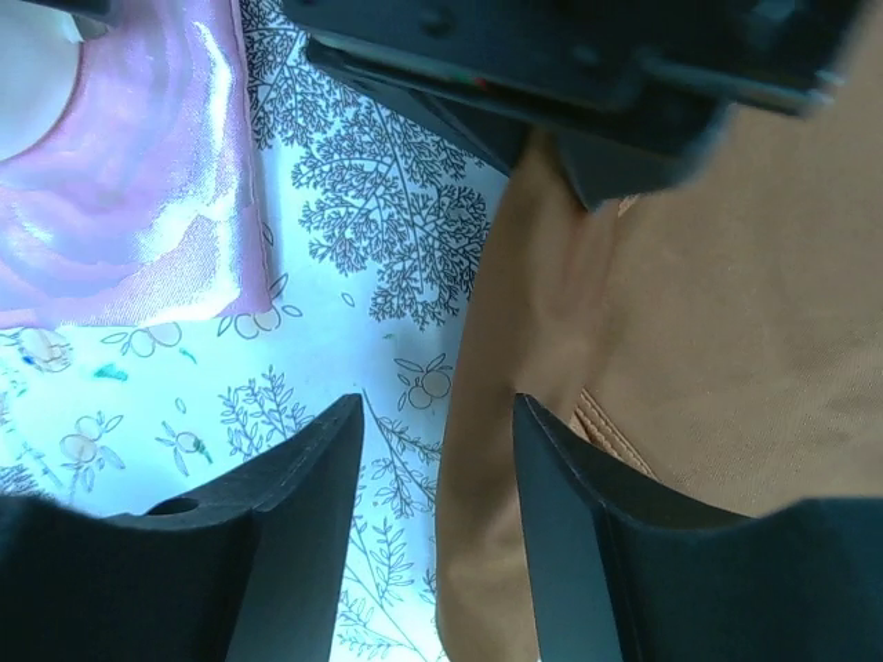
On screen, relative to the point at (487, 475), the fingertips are higher.
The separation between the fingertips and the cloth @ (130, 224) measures 4.1in.
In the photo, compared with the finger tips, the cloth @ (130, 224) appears higher.
